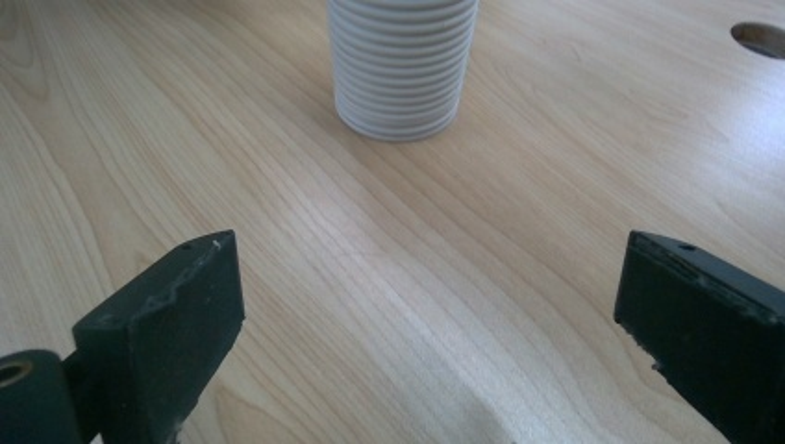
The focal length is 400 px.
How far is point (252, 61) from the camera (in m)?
0.259
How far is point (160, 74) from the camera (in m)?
0.250
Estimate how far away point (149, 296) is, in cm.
6.3
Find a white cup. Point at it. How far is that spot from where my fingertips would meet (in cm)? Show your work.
Where the fingertips would meet: at (423, 245), depth: about 11.2 cm
White cup: at (398, 39), depth: about 17.2 cm
Ahead = object depth - fingertip depth = 17.2 - 11.2 = 6.0 cm
Right of the fingertips: about -0.6 cm
Down from the fingertips: about -8.4 cm
Distance = sqrt(ahead^2 + right^2 + down^2) = sqrt(6.0^2 + (-0.6)^2 + (-8.4)^2) = 10.3 cm
